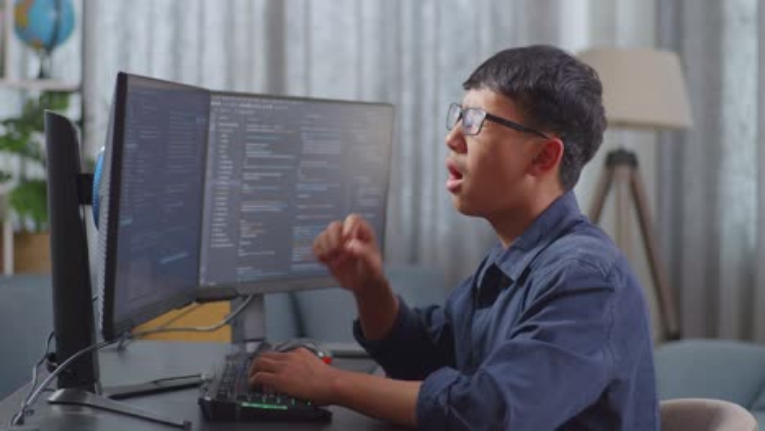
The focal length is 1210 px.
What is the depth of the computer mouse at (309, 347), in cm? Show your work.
Edges: (276, 345), (333, 359)
Actual span ≈ 9.7 cm
Span in the image = sqrt((333 - 276)^2 + (359 - 345)^2) = 59 px
Distance from the camera = focal length * actual span / span in the image = 1210 * 9.7 / 59 = 198.9 cm
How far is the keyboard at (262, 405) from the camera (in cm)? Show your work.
Edges: (201, 412), (330, 412)
Actual span ≈ 16.9 cm
Span in the image = 330 - 201 = 129 px
Distance from the camera = focal length * actual span / span in the image = 1210 * 16.9 / 129 = 158.5 cm
